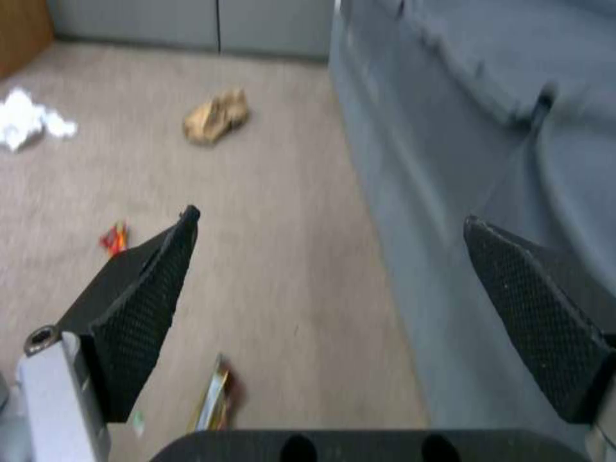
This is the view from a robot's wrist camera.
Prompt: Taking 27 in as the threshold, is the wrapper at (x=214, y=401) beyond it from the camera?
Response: No

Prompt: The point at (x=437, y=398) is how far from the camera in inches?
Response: 14.0

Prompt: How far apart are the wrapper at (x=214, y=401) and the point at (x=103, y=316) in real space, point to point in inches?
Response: 12.5

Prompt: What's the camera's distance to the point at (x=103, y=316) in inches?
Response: 2.9

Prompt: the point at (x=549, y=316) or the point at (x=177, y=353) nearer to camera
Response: point at (x=549, y=316)

